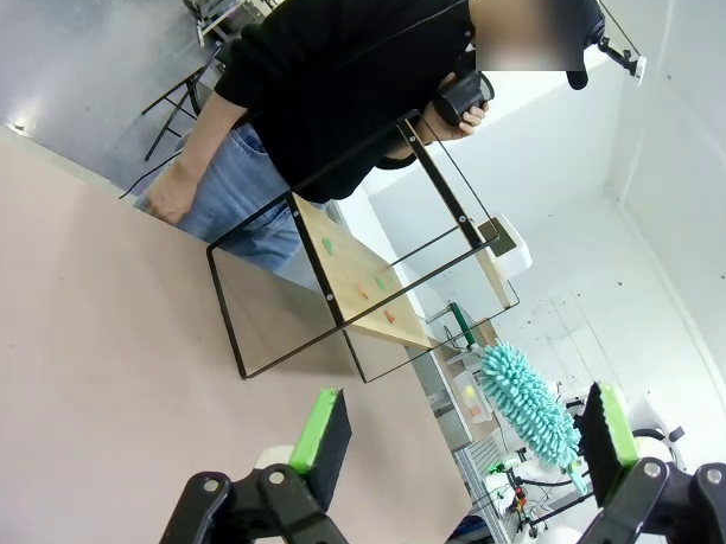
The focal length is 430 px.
The spot at pixel (397, 32) is how far from the spot at pixel (80, 513)?
1: 124 cm
2: 310 cm
3: 79 cm
4: 196 cm
3
Camera-wise, the spot at pixel (80, 513) or the spot at pixel (69, 248), which is closer?
1: the spot at pixel (80, 513)
2: the spot at pixel (69, 248)
1
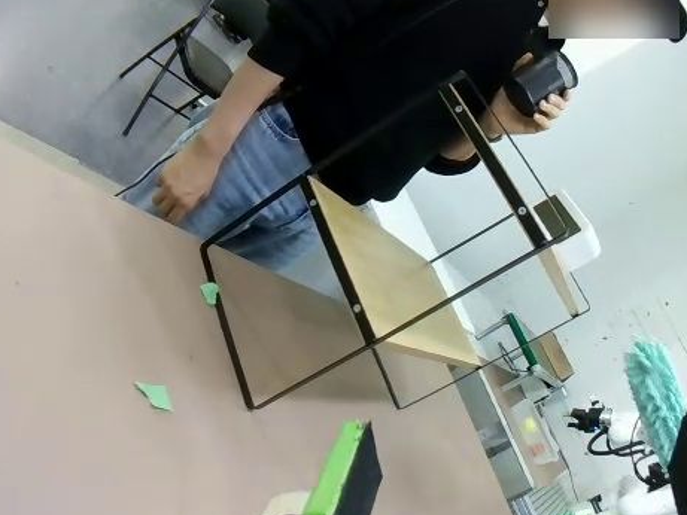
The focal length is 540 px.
The spot at pixel (54, 183) is how far from the spot at pixel (143, 407)?
1: 43 cm
2: 27 cm
2
Camera-wise, the spot at pixel (143, 407) or the spot at pixel (441, 51), which is closer?
1: the spot at pixel (441, 51)
2: the spot at pixel (143, 407)
2
